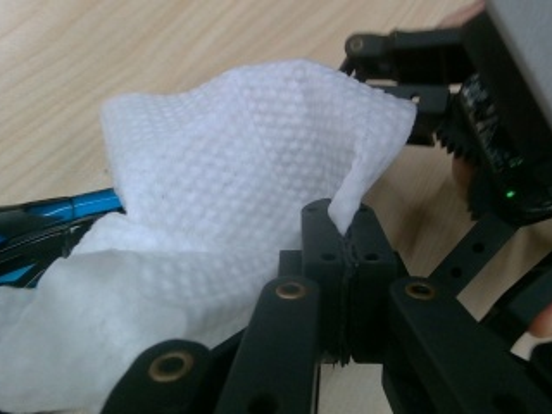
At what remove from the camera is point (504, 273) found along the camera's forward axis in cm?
19.0

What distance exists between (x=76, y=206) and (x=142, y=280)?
4.0 cm

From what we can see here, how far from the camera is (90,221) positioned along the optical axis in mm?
105

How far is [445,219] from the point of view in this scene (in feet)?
0.637

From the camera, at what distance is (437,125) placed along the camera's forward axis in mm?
127

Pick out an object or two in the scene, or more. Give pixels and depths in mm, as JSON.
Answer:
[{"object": "wipe", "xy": [235, 173], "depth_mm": 112}]

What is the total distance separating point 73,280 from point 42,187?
0.075 metres

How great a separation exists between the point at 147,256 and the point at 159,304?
0.013m

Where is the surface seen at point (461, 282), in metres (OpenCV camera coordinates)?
(0.057, 0.023, 0.111)

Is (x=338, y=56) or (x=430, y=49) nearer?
(x=430, y=49)

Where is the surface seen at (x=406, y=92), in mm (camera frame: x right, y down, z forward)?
(45, -39, 125)

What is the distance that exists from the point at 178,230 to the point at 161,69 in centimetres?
11.0

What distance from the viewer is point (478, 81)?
11.3cm

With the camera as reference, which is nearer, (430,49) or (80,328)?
(80,328)

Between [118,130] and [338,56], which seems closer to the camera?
[118,130]

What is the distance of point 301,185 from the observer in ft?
0.380

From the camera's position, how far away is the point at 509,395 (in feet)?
0.148

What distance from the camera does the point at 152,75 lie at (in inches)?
7.10
